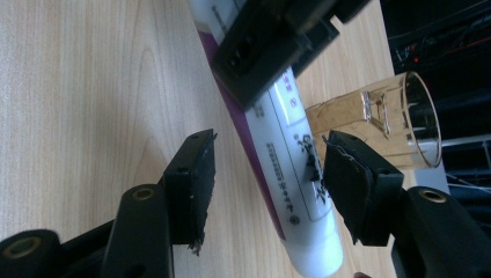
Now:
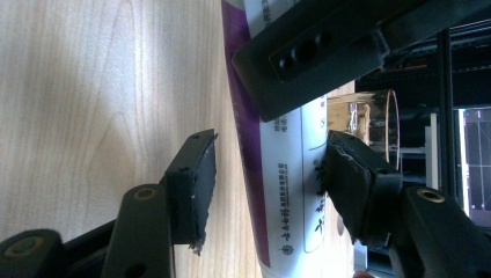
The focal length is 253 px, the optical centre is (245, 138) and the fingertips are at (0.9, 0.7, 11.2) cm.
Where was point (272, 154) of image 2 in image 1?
[259, 137]
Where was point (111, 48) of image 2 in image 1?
[140, 87]
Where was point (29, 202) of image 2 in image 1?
[93, 211]
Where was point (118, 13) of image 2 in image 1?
[142, 60]
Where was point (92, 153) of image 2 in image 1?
[134, 171]
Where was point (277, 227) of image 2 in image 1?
[280, 201]
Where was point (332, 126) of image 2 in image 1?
[342, 118]
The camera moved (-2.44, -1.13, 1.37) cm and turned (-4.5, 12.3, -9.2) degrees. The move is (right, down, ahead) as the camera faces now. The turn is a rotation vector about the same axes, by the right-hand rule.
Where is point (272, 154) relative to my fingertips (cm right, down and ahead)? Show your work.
In image 1: (259, 137)
Lens distortion: small
With the camera's turn undone = (259, 137) rotated by (4.5, -12.3, 9.2) degrees = (206, 115)
Parallax in x = 206 - 272 = -66 px
Pixels from centre = 206 - 245 = -39 px
Depth = (focal length · move right - pixels from centre · move ahead) / parallax = (253 · (-2.44) - (-39) · 1.37) / (-66) = (-617.32 - (-53.43)) / (-66) = -563.89 / (-66) = 8.5 cm
Right of the camera = (x - centre x) · depth / focal length = (272 - 245) · 8.5 / 253 = 0.9 cm
Down from the camera = (y - centre y) · depth / focal length = (154 - 138) · 8.5 / 253 = 0.5 cm
From the fingertips = (right, down, depth) - fingertips = (0.9, 0.5, 8.5) - (0.9, 0.7, 11.2) = (0.0, -0.2, -2.7) cm
Between the fingers? maybe
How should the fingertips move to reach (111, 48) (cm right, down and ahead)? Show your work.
In image 1: (140, 87)
Lens distortion: small
With the camera's turn undone = (140, 87) rotated by (4.5, -12.3, 9.2) degrees = (79, 35)
Parallax in x = 79 - 111 = -32 px
Pixels from centre = 79 - 245 = -166 px
Depth = (focal length · move right - pixels from centre · move ahead) / parallax = (253 · (-2.44) - (-166) · 1.37) / (-32) = (-617.32 - (-227.42)) / (-32) = -389.9 / (-32) = 12.2 cm
Right of the camera = (x - centre x) · depth / focal length = (111 - 245) · 12.2 / 253 = -6.5 cm
Down from the camera = (y - centre y) · depth / focal length = (48 - 138) · 12.2 / 253 = -4.3 cm
From the fingertips = (right, down, depth) - fingertips = (-6.5, -4.3, 12.2) - (0.9, 0.7, 11.2) = (-7.4, -5.0, 1.0) cm
Between the fingers? no
